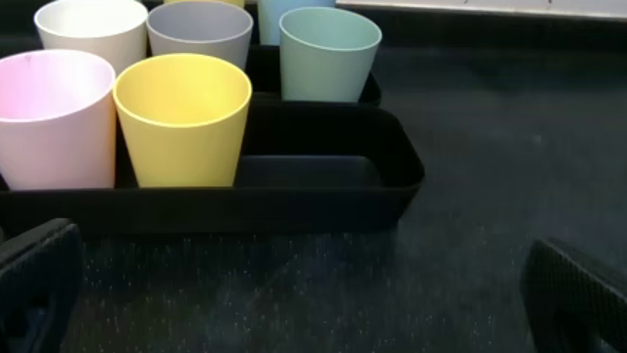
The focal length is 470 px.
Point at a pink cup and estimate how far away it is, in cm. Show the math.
Location: (35, 98)
Edge pixels: (38, 50), (38, 188)
Apparent span = 188 - 50 = 138 px
Real span ≈ 7.8 cm
Depth = focal length · real span / apparent span = 470 · 7.8 / 138 = 26.6 cm
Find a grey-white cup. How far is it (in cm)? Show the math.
Location: (194, 26)
Edge pixels: (147, 22), (250, 38)
Apparent span = √((250 - 147)² + (38 - 22)²) = 104 px
Real span ≈ 7.5 cm
Depth = focal length · real span / apparent span = 470 · 7.5 / 104 = 33.9 cm
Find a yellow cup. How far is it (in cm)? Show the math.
Location: (181, 92)
Edge pixels: (182, 53), (182, 185)
Apparent span = 185 - 53 = 132 px
Real span ≈ 7.9 cm
Depth = focal length · real span / apparent span = 470 · 7.9 / 132 = 28.1 cm
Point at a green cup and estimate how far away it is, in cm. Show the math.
Location: (327, 55)
Edge pixels: (280, 54), (375, 54)
Apparent span = 375 - 280 = 95 px
Real span ≈ 6.7 cm
Depth = focal length · real span / apparent span = 470 · 6.7 / 95 = 33.1 cm
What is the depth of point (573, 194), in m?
0.343
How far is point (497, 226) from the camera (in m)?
0.308
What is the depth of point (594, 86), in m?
0.493
